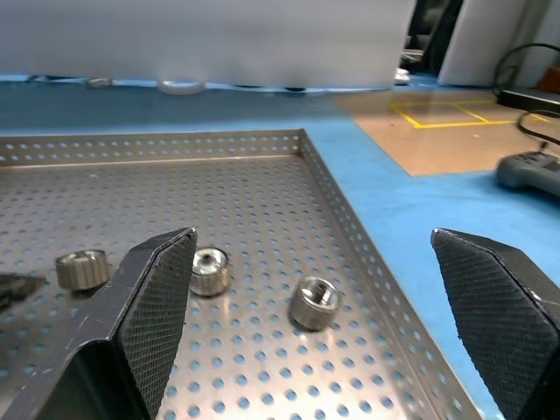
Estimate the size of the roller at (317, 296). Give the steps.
Physical size ≈ 3.9 cm
Edges: (302, 328), (326, 280)
Size in pixels = √((326 − 302)² + (328 − 280)²) = 54 px
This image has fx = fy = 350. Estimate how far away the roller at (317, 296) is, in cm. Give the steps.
Distance from the camera = focal length × physical size ÷ size in pixels = 350 × 3.9 ÷ 54 = 25.3 cm
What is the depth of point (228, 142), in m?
0.479
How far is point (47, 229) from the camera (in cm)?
34.2
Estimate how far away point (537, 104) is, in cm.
71.7
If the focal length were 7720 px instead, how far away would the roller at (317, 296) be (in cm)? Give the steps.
Distance from the camera = focal length × physical size ÷ size in pixels = 7720 × 3.9 ÷ 54 = 557.6 cm
